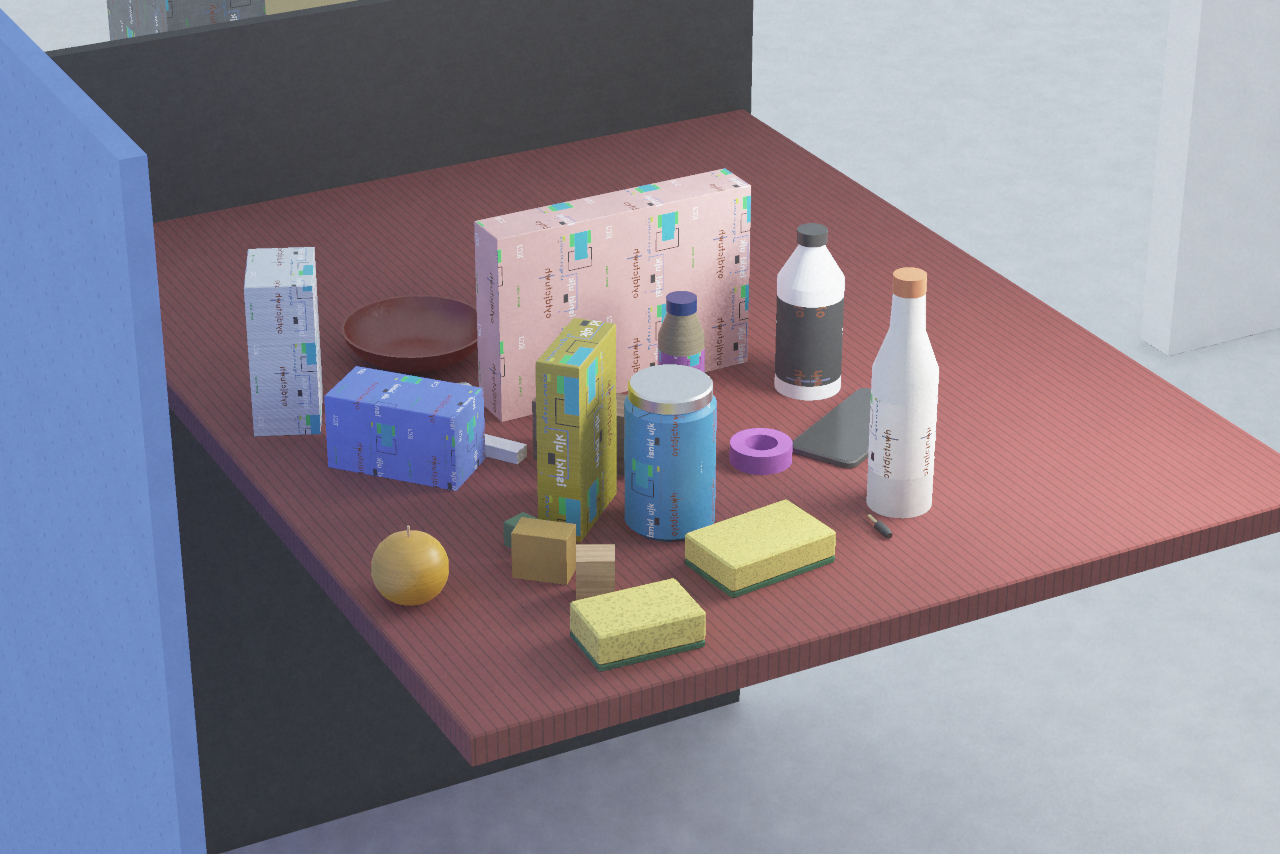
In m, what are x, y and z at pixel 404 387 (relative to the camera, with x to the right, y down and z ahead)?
(-0.221, -0.037, 2.657)

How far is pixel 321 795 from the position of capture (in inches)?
143.45

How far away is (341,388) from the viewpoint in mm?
2655

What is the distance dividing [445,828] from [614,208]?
1.19 metres

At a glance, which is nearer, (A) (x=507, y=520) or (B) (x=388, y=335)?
(A) (x=507, y=520)

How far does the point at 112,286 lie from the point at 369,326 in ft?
3.04

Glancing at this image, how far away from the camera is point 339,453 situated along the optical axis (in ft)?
8.74

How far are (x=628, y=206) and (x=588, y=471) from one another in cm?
32.6

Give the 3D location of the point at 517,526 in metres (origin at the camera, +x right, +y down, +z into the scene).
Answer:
(-0.107, 0.087, 2.484)

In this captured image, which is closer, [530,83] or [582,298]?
[582,298]

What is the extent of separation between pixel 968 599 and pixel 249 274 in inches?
29.59

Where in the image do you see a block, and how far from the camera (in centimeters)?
(543, 550), 247.3 centimeters

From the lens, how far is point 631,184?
10.819ft

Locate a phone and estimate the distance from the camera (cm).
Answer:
(839, 433), 272.2 cm

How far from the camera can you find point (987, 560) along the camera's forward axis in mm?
2522

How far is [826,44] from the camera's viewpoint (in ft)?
20.67

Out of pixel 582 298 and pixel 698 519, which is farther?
pixel 582 298

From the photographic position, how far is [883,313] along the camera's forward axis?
2.98 meters

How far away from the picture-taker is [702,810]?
12.105 ft
